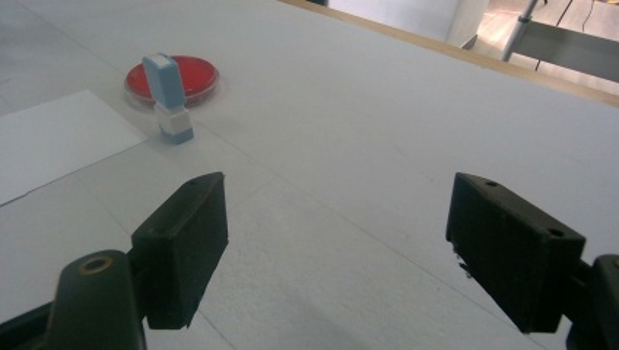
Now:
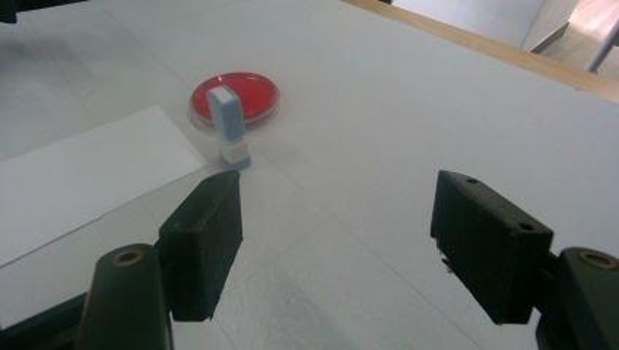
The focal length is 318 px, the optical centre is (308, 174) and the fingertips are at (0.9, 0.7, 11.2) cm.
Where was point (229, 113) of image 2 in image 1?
[167, 78]
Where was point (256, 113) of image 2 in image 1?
[195, 90]
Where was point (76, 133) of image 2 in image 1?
out of view
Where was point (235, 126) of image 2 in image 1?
[175, 93]
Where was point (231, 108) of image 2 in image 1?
[169, 73]
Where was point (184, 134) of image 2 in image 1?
[120, 114]
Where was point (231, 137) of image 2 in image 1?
[171, 105]
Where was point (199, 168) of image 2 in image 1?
[138, 143]
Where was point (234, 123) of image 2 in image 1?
[173, 90]
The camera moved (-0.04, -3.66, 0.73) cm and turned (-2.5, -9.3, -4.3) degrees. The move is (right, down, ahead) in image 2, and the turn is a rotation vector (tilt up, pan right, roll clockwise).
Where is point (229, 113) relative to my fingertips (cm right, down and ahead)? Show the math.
Same point in image 1: (167, 78)
Lens distortion: small
Without the rotation = (167, 78) rotated by (2.5, 9.3, 4.3) degrees = (231, 60)
Disparity in y = 60 - 113 = -53 px
Pixels from centre = 60 - 174 = -114 px
Depth = (focal length * move down - pixels from centre * move ahead) / disparity = (318 * (-3.66) - (-114) * 0.73) / (-53) = (-1163.88 - (-83.22)) / (-53) = -1080.66 / (-53) = 20.4 cm
Right of the camera = (x - centre x) * depth / focal length = (229 - 308) * 20.4 / 318 = -5.1 cm
Down from the camera = (y - centre y) * depth / focal length = (113 - 174) * 20.4 / 318 = -3.9 cm
From the fingertips = (right, down, depth) - fingertips = (-5.1, -3.9, 20.4) - (0.9, 0.7, 11.2) = (-6.0, -4.6, 9.2) cm
Would closing now pinch that exact spot? no
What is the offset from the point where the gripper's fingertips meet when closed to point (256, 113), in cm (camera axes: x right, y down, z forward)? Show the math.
Same point in image 1: (195, 90)
Lens distortion: small
Without the rotation = (195, 90) rotated by (2.5, 9.3, 4.3) degrees = (256, 73)
Disparity in y = 73 - 113 = -40 px
Pixels from centre = 73 - 174 = -101 px
Depth = (focal length * move down - pixels from centre * move ahead) / disparity = (318 * (-3.66) - (-101) * 0.73) / (-40) = (-1163.88 - (-73.73)) / (-40) = -1090.15 / (-40) = 27.3 cm
Right of the camera = (x - centre x) * depth / focal length = (256 - 308) * 27.3 / 318 = -4.5 cm
Down from the camera = (y - centre y) * depth / focal length = (113 - 174) * 27.3 / 318 = -5.2 cm
From the fingertips = (right, down, depth) - fingertips = (-4.5, -5.2, 27.3) - (0.9, 0.7, 11.2) = (-5.4, -5.9, 16.1) cm
Would closing now pinch that exact spot? no
